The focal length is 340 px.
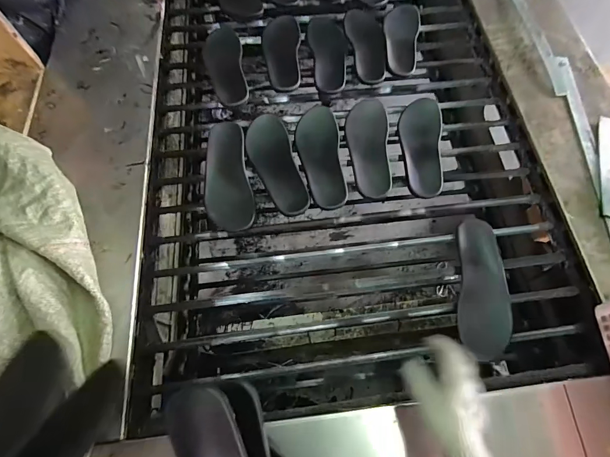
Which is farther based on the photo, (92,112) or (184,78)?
(184,78)

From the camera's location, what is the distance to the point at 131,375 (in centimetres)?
55.4

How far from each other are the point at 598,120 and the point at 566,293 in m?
0.39

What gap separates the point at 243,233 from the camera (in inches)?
26.24

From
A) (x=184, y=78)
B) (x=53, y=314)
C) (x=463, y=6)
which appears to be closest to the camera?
(x=53, y=314)

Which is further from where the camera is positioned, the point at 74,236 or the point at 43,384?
the point at 74,236

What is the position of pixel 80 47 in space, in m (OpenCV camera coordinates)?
(-0.506, -0.412, 0.835)

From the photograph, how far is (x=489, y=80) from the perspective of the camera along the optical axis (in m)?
0.81

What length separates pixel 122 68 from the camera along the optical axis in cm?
80.8

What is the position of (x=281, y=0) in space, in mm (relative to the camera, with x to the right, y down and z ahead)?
(-59, -606, 935)

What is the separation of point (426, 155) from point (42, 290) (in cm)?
70.2

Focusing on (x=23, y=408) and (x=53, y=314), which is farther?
(x=53, y=314)

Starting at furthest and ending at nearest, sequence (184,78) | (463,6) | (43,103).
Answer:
1. (184,78)
2. (463,6)
3. (43,103)

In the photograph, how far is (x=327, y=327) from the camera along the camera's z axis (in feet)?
1.98

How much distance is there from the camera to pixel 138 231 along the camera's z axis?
0.64m

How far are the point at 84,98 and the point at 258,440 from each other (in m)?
0.79

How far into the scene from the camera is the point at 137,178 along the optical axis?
2.234ft

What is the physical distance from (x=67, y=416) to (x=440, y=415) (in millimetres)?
440

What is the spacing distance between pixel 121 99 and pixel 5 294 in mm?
445

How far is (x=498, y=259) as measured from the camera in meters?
0.59

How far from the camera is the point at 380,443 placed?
0.86 m

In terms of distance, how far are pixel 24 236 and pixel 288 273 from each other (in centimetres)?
92.9

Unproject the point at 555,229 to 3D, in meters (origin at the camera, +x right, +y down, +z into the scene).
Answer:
(0.502, 0.002, 0.646)
